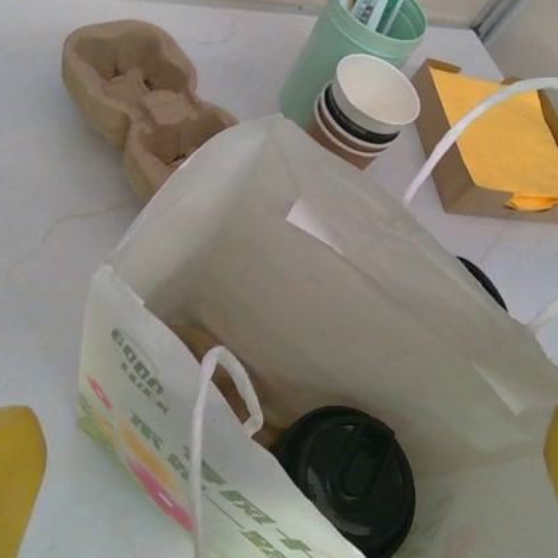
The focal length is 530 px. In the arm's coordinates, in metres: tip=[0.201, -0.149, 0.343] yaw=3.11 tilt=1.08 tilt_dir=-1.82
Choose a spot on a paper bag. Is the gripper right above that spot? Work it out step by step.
Paper bag: pixel (311, 305)
Spot straight below the gripper: (111, 544)
Error right in the picture ≈ 0.080 m
Error up in the picture ≈ 0.118 m
Picture right, in the arm's axes = (cos(yaw), sin(yaw)) = (cos(3.11), sin(3.11)) = (-1.000, 0.032)
Picture up, in the arm's axes = (-sin(yaw), cos(yaw)) = (-0.032, -1.000)
Move = error right · picture right + error up · picture up = 0.080 · (-1.000, 0.032) + 0.118 · (-0.032, -1.000) = (-0.084, -0.115) m
Target = tip + move = (0.201, -0.149) + (-0.084, -0.115) = (0.117, -0.264) m
Length of the move = √((-0.084)² + (-0.115)²) = 0.142 m
Lined up (within 0.02 m)? 0.142 ≥ 0.02, so no
